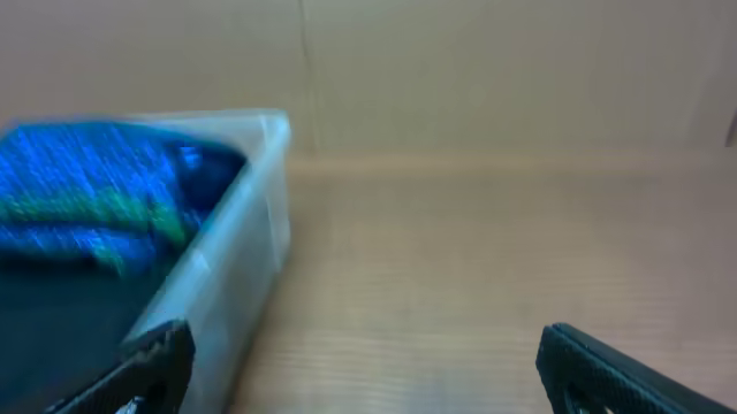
How far does the container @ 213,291 sit from the gripper fingertips in millimetres? A rough figure will do.
148

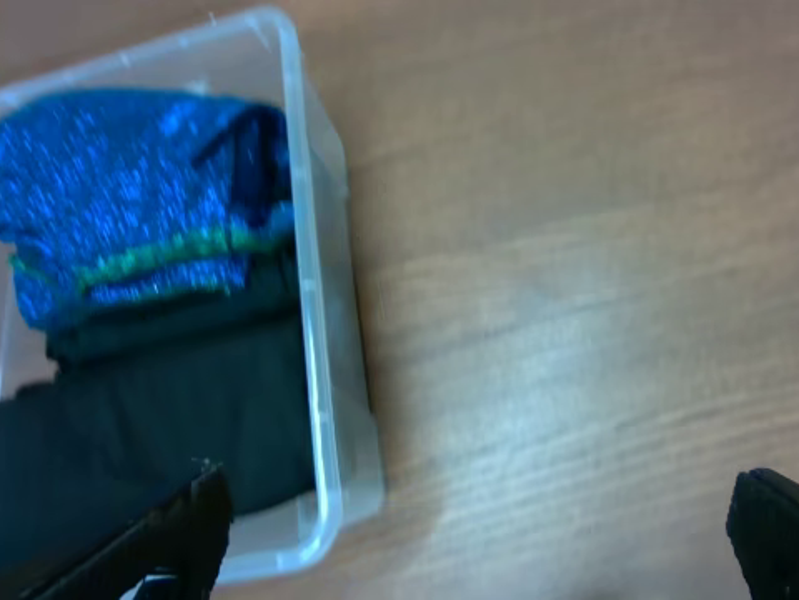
How far does the container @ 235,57 sit from the gripper fingertips in millimetres? A rough figure will do.
444

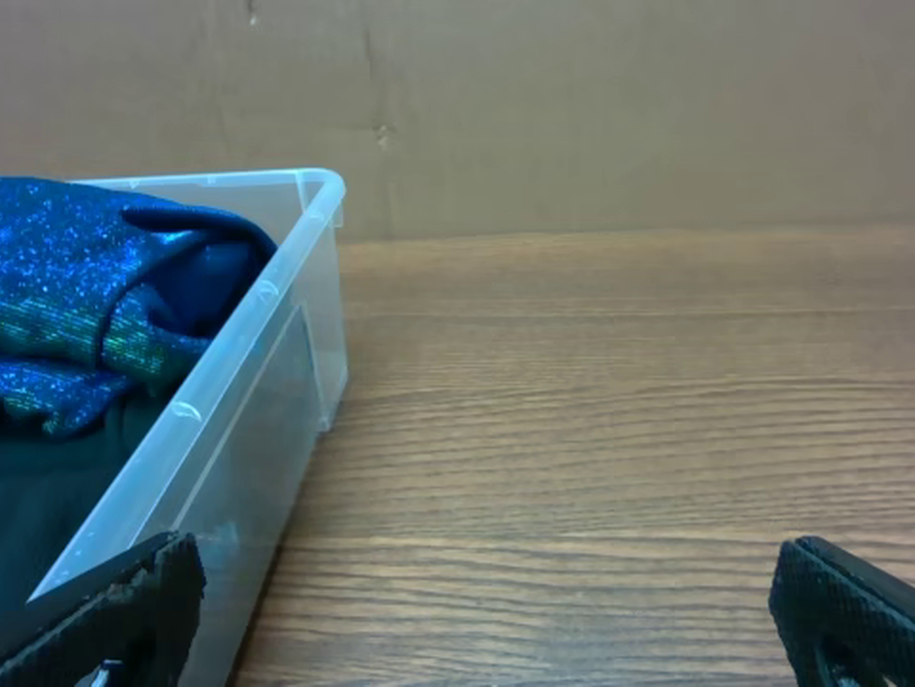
How far does the blue cloth @ 65,287 sit from the gripper fingertips in millimetres? A rough figure will do.
219

